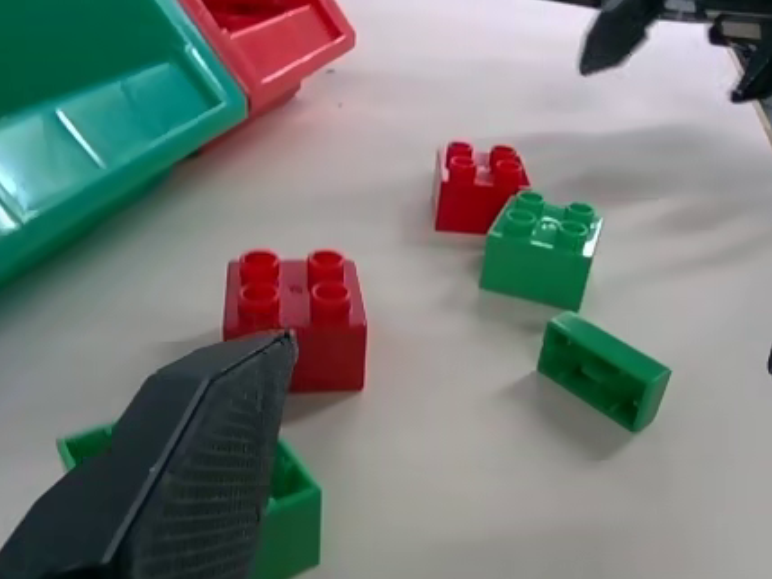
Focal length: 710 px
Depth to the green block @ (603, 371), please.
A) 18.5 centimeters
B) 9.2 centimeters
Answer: A
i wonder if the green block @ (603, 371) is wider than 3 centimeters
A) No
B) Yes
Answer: A
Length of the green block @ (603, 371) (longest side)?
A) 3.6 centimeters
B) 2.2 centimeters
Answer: A
